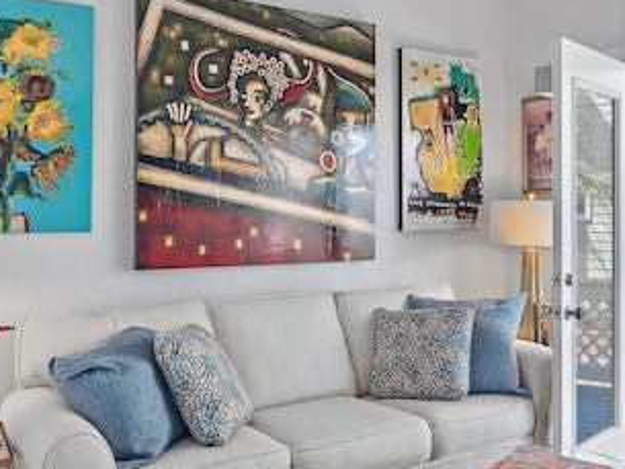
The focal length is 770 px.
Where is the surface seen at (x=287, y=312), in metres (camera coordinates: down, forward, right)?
(0.34, 3.34, -0.10)

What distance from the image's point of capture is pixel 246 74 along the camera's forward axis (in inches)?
137

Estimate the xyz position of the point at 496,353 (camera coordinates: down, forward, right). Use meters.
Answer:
(0.52, 3.29, 0.81)

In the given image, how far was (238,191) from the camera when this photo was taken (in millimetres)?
3459

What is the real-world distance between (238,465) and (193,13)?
6.32 ft

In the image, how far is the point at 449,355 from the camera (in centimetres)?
320

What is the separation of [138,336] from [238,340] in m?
0.53

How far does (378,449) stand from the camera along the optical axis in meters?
2.73

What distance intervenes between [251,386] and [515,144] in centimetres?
217

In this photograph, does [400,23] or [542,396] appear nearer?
[542,396]

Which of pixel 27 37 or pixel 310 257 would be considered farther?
pixel 310 257

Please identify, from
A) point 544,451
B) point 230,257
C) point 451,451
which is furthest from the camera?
point 230,257

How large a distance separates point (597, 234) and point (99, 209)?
215 cm

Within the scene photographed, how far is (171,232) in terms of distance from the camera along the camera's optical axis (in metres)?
3.30

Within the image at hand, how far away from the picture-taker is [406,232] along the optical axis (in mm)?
4028

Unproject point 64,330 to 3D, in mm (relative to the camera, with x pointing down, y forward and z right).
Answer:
(351, 2865, -894)

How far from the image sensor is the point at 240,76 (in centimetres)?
346

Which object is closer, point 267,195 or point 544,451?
point 544,451

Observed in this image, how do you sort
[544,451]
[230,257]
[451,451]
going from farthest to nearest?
[230,257]
[451,451]
[544,451]

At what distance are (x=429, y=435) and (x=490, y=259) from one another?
5.61 feet

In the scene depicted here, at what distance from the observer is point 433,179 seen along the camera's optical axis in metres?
4.09

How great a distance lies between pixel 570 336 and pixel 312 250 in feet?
4.16

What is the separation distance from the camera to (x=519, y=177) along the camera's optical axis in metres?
4.32
